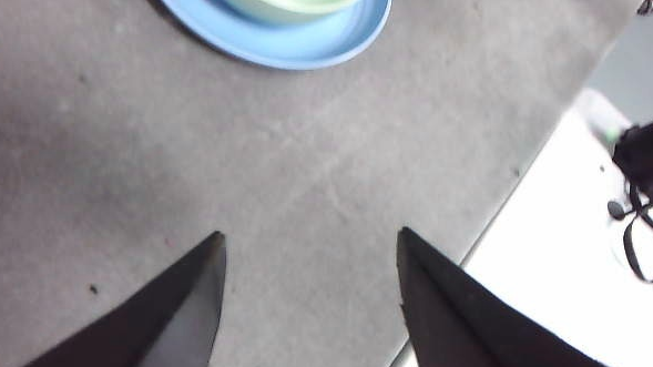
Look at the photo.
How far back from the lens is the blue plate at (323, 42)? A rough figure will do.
38 centimeters

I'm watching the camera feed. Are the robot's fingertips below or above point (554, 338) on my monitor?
above

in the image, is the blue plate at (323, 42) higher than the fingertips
yes

